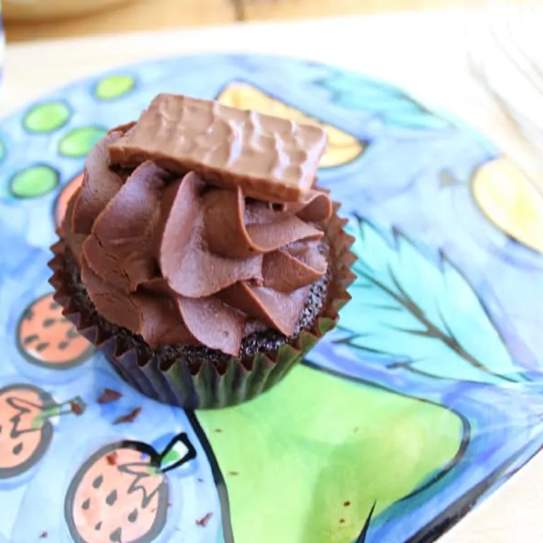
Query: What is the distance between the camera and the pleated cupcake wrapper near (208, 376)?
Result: The depth is 25.1 cm.
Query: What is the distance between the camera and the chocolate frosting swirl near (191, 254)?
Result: The depth is 23.8 cm.
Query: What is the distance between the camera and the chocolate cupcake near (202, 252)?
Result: The depth is 24.0 cm.
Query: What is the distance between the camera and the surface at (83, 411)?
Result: The depth is 26.8 cm.
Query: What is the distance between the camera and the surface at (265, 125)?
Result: The depth is 24.6 cm.
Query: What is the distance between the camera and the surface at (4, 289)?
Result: The depth is 29.2 cm.
